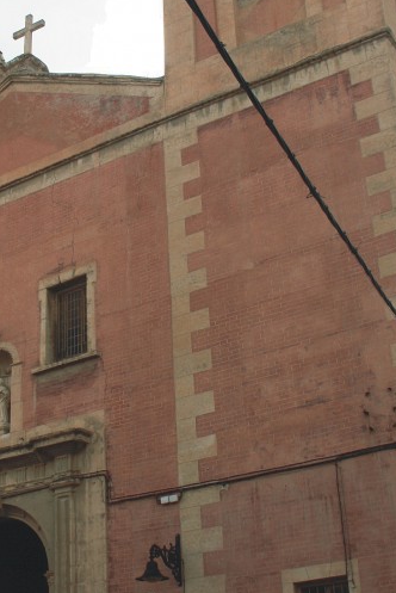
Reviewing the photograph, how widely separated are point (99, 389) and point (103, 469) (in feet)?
4.03

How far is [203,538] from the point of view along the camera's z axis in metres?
14.7

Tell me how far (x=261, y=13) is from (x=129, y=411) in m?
6.69

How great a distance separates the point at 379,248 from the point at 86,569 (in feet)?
19.6

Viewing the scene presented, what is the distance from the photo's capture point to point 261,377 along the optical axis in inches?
592

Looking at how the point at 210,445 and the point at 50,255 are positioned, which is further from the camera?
the point at 50,255

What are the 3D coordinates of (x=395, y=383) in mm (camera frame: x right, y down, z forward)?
(2423, 1067, 13945)

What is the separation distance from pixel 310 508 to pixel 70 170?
24.3ft

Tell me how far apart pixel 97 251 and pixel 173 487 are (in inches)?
166

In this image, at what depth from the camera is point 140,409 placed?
1597cm

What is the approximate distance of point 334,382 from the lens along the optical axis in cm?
1440

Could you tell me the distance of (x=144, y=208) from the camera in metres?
17.2

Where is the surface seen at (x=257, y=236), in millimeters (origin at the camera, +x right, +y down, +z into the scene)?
(835, -850, 15858)

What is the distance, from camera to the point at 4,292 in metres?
18.3

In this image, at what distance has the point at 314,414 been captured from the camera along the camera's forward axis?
47.3 ft

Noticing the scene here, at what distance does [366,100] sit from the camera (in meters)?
15.7

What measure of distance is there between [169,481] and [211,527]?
96cm

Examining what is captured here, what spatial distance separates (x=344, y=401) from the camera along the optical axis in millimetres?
14243

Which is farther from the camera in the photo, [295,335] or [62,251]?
[62,251]

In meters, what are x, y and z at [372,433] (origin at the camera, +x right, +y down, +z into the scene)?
(2.13, 1.67, 13.86)

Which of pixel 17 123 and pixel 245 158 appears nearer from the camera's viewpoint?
pixel 245 158
